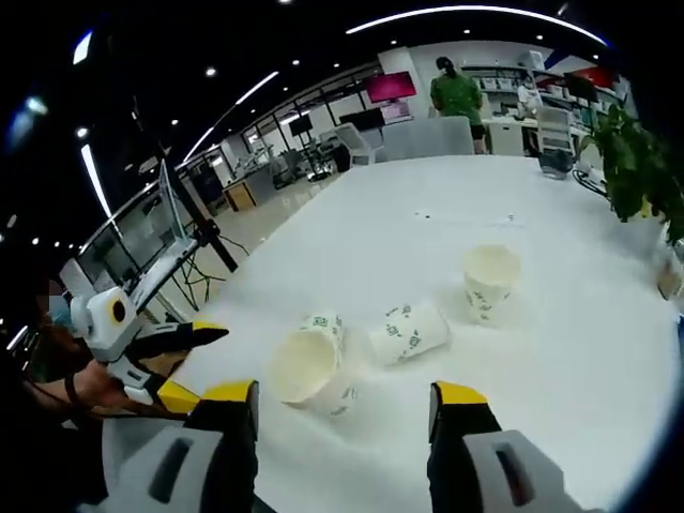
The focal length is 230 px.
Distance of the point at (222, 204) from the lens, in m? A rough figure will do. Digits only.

5.39

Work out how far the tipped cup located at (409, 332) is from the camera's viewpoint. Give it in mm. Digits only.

220

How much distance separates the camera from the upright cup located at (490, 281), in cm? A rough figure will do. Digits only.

20

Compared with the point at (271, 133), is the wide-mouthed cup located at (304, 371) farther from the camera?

no

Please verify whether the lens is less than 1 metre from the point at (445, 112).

no

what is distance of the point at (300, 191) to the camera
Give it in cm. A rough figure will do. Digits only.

422

